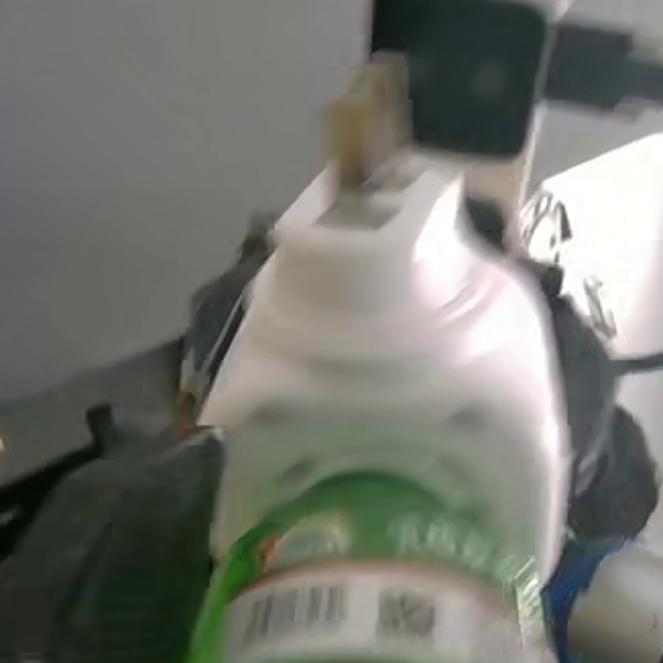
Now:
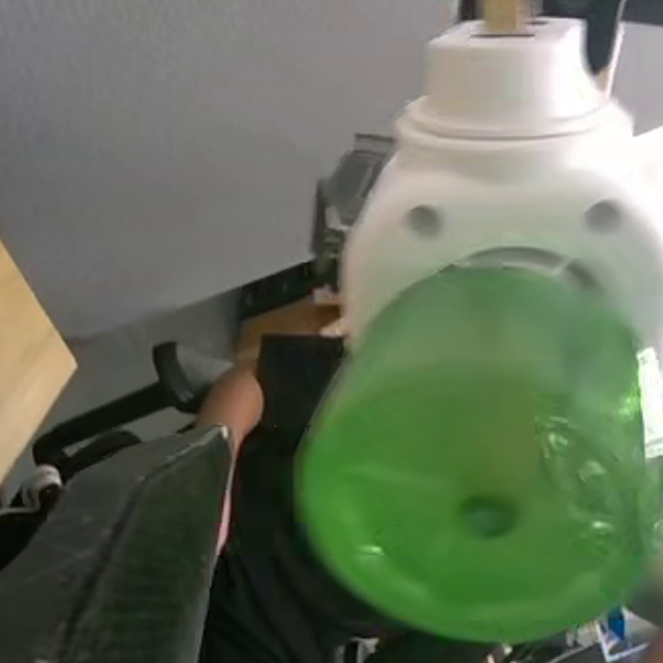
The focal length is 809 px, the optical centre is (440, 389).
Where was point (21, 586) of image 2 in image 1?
on the gripper
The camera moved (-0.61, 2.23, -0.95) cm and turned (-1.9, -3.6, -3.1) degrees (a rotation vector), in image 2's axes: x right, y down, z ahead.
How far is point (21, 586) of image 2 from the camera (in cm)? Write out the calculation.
Match in image 1: it moves with the camera, so can't triangulate
Depth ~ 6.6 cm
